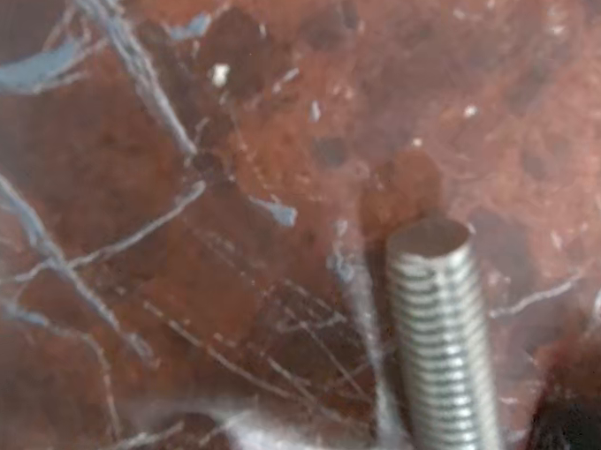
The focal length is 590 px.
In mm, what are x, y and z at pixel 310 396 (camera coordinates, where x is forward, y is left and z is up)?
(101, -1, -26)

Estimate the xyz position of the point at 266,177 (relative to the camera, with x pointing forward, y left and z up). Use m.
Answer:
(0.084, 0.005, 0.007)

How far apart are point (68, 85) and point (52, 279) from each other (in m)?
0.026

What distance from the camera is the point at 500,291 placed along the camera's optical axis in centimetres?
10.2

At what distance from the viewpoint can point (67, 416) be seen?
3.61 inches

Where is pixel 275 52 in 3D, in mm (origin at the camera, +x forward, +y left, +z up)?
(78, 4, 22)

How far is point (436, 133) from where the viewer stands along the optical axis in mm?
88

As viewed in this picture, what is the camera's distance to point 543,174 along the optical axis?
3.74 inches

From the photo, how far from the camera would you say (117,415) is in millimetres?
94

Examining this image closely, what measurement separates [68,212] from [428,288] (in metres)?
0.050

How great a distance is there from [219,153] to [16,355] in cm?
4.0

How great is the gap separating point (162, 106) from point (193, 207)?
0.047 feet

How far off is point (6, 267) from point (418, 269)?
0.184 feet

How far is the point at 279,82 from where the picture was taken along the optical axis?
79mm

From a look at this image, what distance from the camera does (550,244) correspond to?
0.101 m

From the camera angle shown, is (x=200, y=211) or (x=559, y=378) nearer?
(x=200, y=211)

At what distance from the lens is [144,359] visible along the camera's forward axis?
0.091 meters

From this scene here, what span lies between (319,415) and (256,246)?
0.104 feet

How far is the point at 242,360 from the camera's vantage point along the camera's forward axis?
9.5 centimetres

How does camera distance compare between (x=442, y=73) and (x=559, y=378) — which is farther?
(x=559, y=378)
